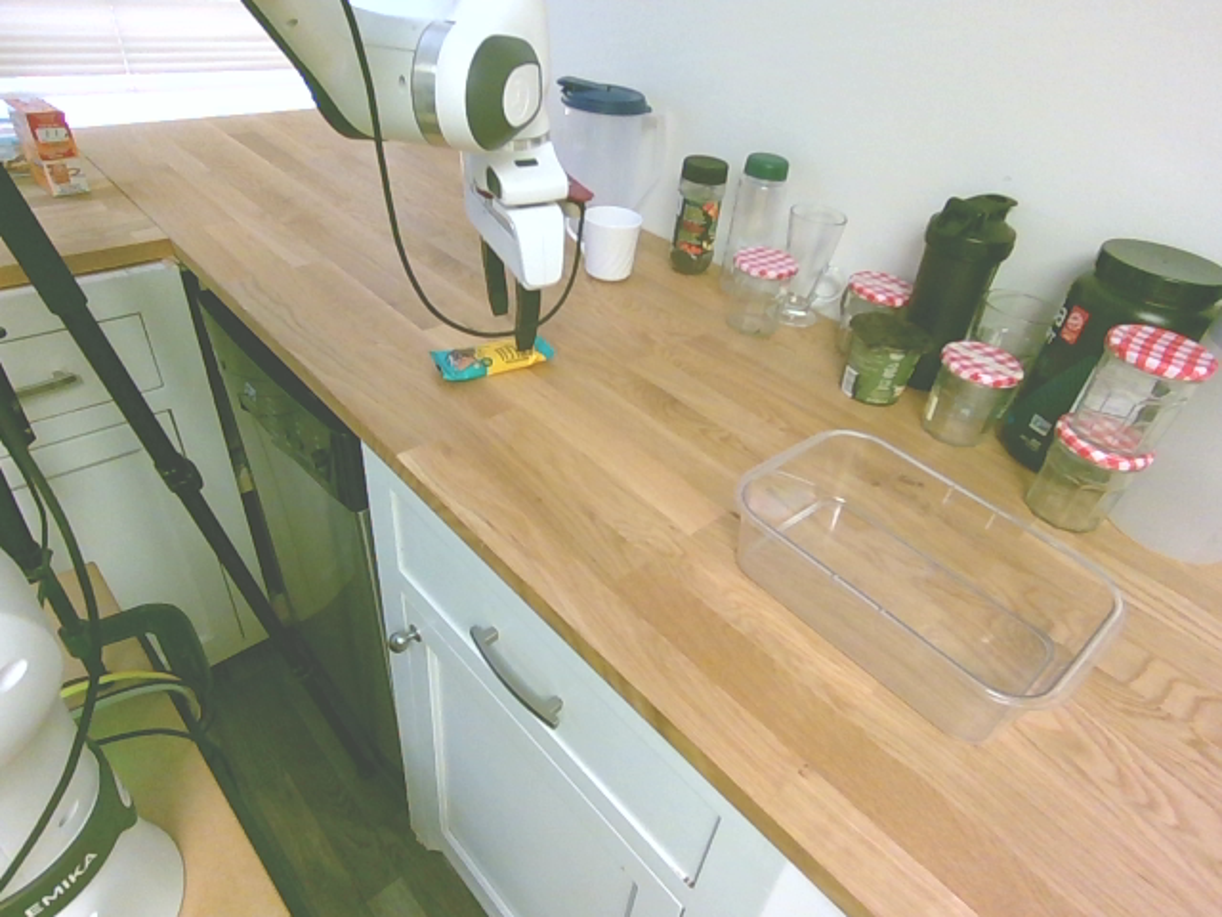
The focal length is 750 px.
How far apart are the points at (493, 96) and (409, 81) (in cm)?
6.5
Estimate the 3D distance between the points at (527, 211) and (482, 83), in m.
0.130
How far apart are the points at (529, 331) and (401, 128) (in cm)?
24.7
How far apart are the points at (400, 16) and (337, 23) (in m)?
0.051
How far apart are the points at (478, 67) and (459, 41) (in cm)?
2.5
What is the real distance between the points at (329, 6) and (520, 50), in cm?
14.2
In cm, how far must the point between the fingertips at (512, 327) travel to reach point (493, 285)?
5.3
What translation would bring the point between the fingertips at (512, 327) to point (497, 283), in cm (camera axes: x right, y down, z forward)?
-1.8, -5.1, 0.4
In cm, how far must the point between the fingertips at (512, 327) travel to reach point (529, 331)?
5.5
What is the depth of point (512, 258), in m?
0.730
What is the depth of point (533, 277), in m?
0.709
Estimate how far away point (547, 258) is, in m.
0.704
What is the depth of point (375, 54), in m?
0.580
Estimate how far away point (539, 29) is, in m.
0.644
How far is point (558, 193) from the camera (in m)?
0.685
